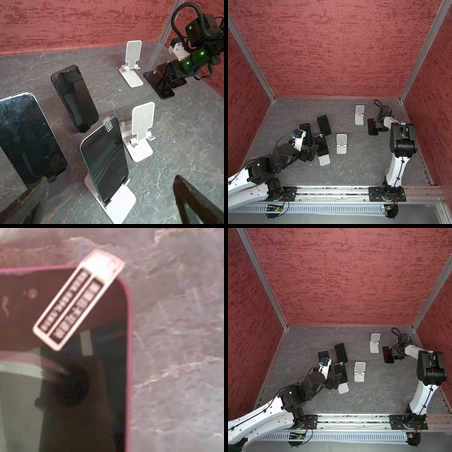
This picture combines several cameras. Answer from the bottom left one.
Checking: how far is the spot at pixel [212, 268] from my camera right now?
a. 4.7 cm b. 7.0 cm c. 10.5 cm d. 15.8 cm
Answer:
d
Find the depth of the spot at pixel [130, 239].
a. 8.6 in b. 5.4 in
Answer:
b
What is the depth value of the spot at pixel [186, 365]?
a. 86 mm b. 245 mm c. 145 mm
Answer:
c
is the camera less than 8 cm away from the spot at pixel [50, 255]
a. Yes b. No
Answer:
b
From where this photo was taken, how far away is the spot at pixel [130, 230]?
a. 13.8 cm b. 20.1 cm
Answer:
a
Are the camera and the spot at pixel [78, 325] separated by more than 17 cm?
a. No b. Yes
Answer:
a
